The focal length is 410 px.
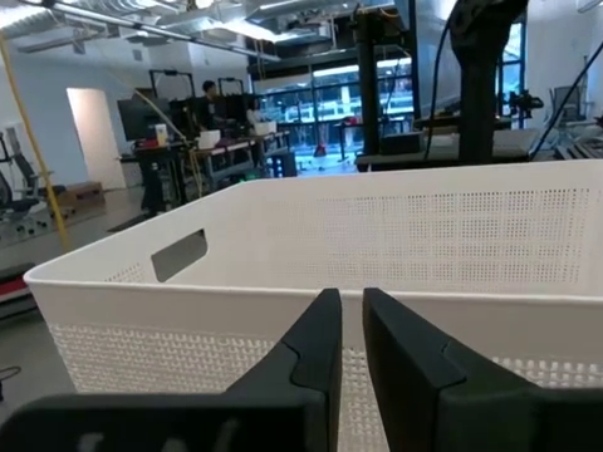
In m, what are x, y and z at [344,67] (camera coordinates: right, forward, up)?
(0.548, 5.131, 2.003)

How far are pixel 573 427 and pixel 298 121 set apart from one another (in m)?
5.421

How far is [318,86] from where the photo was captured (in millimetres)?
5188

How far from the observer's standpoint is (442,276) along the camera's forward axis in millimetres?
420

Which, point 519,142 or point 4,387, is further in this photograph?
point 4,387

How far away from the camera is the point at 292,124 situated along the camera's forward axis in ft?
17.390

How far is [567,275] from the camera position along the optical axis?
0.380 metres

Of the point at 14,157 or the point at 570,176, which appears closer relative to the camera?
the point at 570,176

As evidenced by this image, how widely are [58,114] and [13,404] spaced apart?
4.468 meters

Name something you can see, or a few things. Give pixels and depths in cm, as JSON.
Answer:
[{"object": "bin wall", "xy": [407, 252], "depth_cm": 42.7}]

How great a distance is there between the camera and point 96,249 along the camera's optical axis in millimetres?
270

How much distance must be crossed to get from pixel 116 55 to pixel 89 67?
1.241 feet

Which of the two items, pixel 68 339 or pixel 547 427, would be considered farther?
pixel 68 339

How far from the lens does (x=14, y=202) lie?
15.252 feet

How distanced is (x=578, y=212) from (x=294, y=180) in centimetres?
28.0

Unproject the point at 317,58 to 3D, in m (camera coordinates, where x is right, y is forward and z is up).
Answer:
(0.203, 5.233, 2.153)

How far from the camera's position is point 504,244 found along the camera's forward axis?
0.396 m

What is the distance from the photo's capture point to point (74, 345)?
21.8 centimetres
